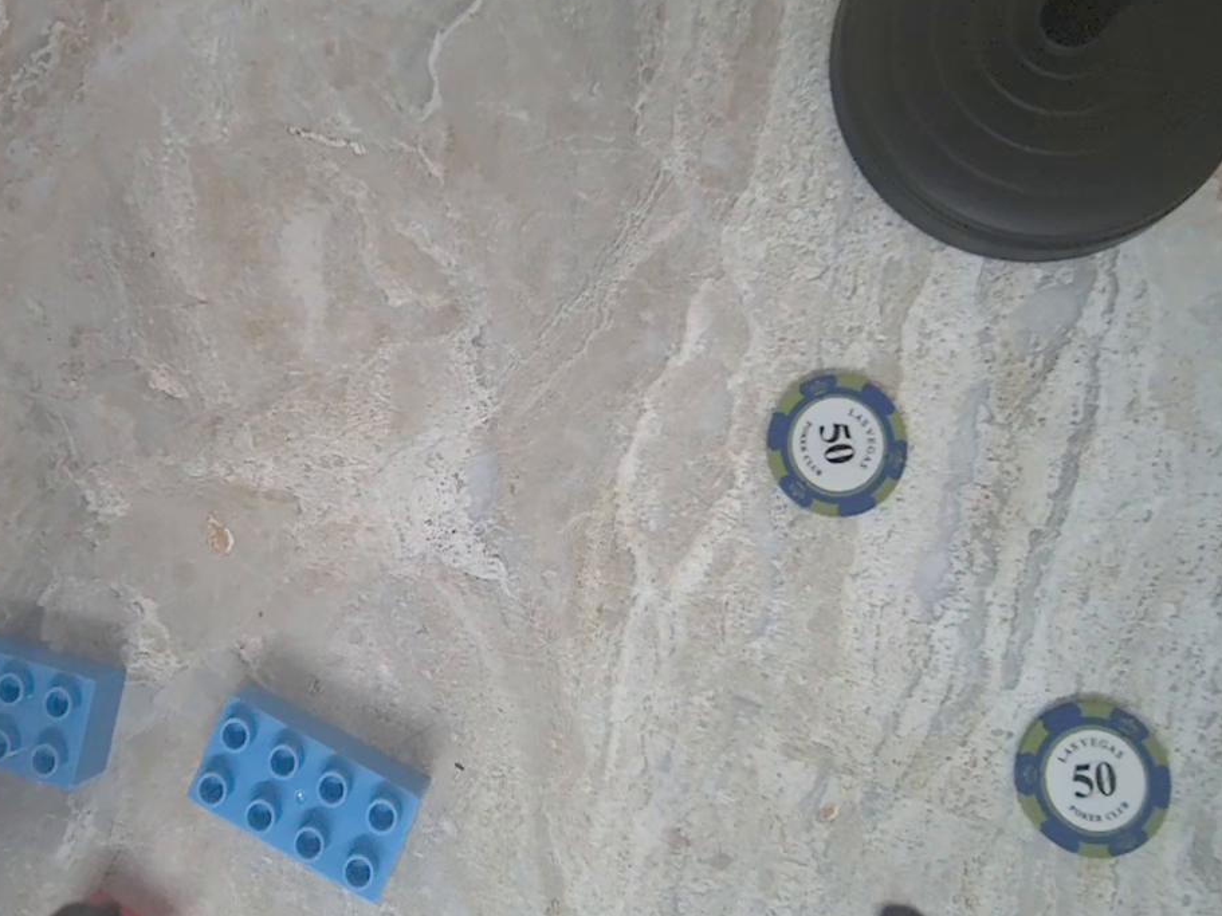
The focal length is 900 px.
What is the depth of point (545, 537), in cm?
28.2
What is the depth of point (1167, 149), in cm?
25.4
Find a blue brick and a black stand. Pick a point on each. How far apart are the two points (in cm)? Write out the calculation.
Blue brick: at (299, 786), depth ≈ 26.5 cm
Black stand: at (1042, 82), depth ≈ 25.5 cm
Offset across the image ≈ 28.4 cm
Depth offset = 26.5 − 25.5 = 1.0 cm
Distance = √(offset across the image² + depth offset²) = √(28.4² + 1.0²) = 28.4 cm
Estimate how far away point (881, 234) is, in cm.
27.7
